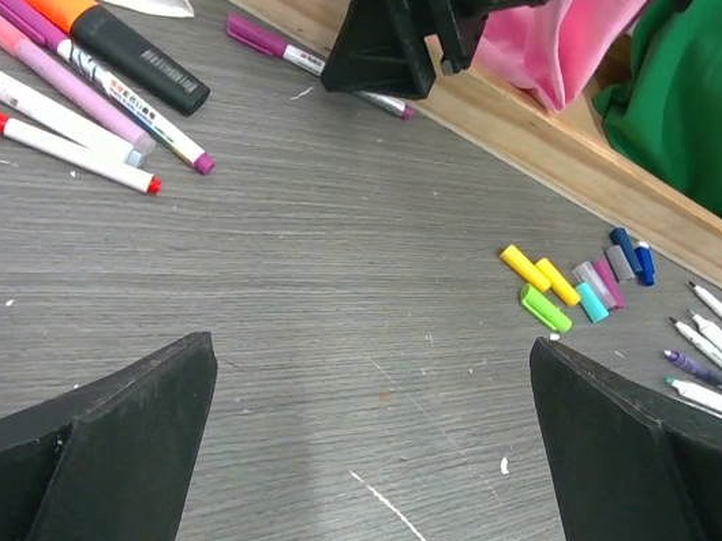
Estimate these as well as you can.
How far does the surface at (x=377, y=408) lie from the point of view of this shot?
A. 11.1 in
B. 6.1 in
A
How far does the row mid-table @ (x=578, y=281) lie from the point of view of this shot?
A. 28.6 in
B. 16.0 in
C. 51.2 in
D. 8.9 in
B
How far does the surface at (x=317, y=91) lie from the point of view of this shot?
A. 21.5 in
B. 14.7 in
B
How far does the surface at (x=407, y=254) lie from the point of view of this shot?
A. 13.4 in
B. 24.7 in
A
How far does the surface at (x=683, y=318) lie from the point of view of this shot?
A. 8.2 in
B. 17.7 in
B
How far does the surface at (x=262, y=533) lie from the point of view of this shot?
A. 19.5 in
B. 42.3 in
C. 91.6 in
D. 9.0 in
D
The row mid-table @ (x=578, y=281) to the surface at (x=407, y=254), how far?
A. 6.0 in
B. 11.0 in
A
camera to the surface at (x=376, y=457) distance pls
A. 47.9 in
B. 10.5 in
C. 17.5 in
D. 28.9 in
B
